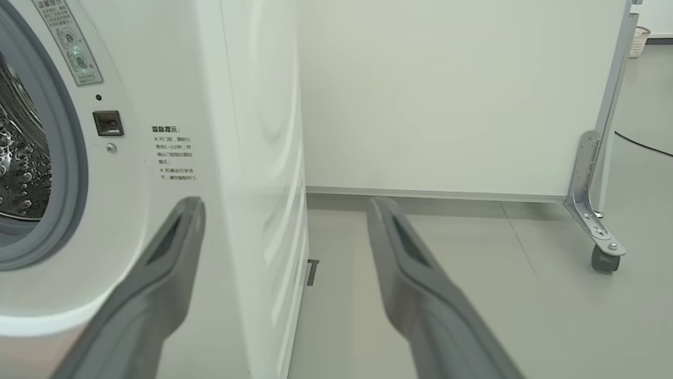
Camera-to-white partition panel seen at (455, 28) range? Answer in a sentence.
Answer: Its depth is about 87.5 centimetres.
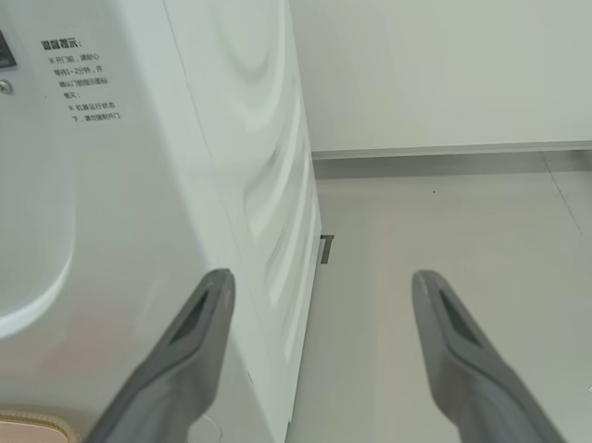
Camera-to-point (229, 28) range? Answer in a sentence.
Answer: Its depth is about 40.3 centimetres.
